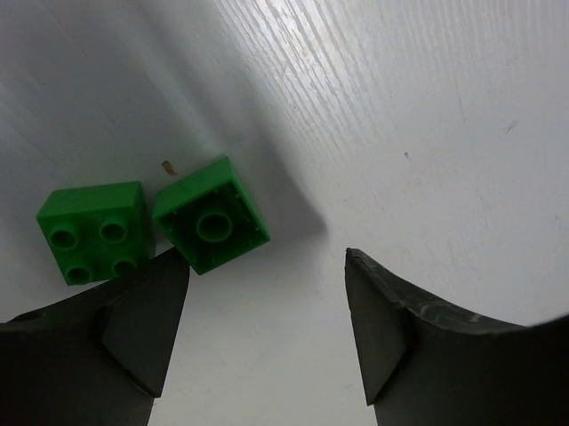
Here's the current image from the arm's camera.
The straight-line distance between the gripper tips and the dark green brick at 206,213 is 4 cm.
